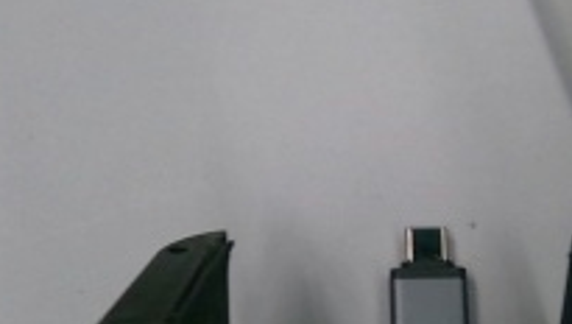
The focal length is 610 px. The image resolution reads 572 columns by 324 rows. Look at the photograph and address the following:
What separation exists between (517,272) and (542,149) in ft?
0.09

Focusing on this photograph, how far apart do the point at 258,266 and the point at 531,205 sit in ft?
0.18

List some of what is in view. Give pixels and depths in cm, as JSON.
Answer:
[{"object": "small grey USB adapter", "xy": [431, 314], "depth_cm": 10.7}]

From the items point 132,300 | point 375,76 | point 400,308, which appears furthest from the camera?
point 375,76

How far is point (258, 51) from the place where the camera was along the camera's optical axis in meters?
0.14

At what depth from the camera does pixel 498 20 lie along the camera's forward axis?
133mm

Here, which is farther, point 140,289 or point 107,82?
point 107,82

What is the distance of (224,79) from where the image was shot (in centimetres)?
13.9

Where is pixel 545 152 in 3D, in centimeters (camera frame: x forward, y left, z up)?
(12.1, -5.3, 0.2)

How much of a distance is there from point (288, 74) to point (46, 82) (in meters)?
0.06

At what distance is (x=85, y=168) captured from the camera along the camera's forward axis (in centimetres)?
13.7

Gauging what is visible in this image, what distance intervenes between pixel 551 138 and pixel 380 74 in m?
0.04

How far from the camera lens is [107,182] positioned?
0.14 m

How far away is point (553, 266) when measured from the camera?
0.11m

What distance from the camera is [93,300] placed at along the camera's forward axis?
126 millimetres

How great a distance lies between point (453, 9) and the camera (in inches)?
5.34

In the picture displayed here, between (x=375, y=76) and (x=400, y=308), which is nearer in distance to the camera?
(x=400, y=308)

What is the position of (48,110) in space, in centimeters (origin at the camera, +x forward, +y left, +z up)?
(14.4, 5.3, 1.1)
